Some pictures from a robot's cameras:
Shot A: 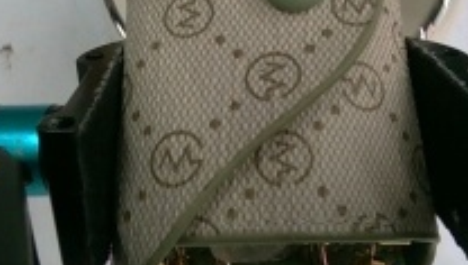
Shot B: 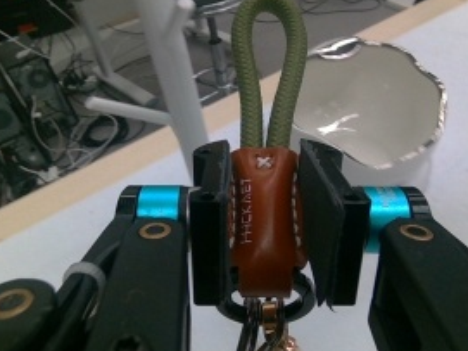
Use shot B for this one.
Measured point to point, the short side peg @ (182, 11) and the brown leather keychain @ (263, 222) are 104 mm apart.
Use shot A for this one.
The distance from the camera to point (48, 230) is 204 mm.
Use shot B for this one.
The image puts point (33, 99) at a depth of 1433 mm.
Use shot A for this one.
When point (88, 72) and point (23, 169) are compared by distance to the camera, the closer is point (23, 169).
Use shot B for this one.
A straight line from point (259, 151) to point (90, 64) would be 1977 mm long.
